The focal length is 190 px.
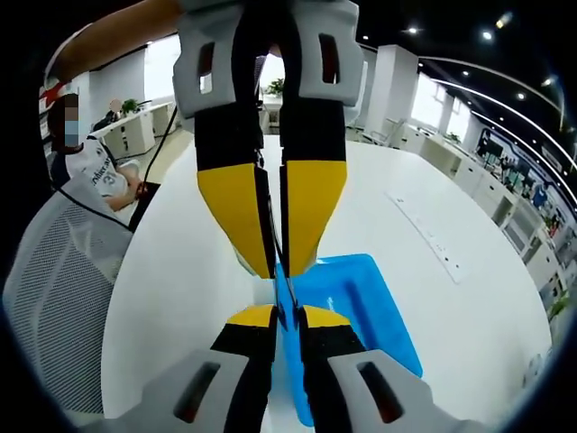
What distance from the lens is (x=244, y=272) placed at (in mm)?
245

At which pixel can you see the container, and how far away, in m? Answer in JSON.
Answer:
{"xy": [365, 292], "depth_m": 0.213}

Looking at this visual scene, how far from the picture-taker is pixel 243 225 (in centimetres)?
6.6

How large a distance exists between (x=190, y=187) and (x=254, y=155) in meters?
0.402

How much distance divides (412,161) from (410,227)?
61.0 cm

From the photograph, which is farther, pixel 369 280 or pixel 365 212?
pixel 365 212

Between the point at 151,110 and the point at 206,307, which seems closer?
the point at 206,307

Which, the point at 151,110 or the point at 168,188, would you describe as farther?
the point at 151,110

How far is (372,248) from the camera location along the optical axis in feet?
0.994

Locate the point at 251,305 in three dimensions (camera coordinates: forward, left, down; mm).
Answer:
(210, 46, 102)

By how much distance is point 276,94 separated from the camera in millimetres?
2624

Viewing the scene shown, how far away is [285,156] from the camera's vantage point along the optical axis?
0.061 m

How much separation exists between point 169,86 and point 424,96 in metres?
6.079

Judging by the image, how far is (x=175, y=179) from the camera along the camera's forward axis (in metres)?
0.413

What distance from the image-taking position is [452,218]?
0.412 m

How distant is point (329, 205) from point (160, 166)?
9.239 ft

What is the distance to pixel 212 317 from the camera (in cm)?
18.9

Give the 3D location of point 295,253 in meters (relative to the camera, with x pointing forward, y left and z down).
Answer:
(0.073, -0.002, 0.013)
